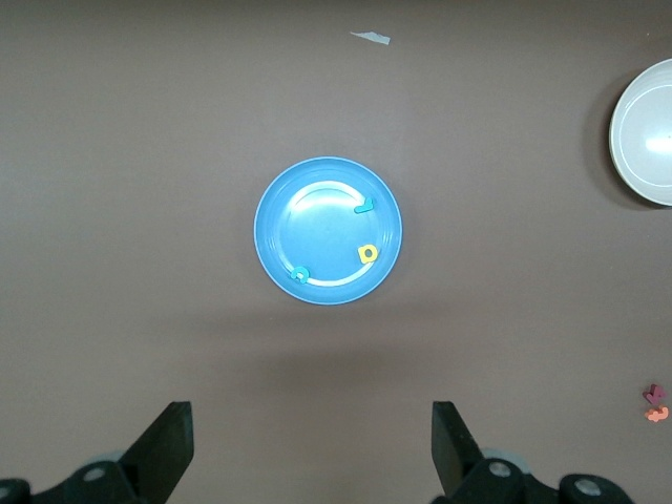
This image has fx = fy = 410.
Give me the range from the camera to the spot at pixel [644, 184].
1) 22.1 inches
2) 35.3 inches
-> 1
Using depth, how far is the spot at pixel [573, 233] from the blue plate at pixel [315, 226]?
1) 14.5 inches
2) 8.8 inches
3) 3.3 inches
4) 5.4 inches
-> 1
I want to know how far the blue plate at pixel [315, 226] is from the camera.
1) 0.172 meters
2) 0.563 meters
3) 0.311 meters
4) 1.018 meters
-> 2
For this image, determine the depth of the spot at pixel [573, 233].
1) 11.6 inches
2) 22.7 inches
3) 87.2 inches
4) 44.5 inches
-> 2
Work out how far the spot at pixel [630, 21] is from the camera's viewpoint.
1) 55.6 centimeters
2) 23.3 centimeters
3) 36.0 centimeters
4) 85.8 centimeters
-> 1
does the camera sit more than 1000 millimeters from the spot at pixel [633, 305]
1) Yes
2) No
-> 2
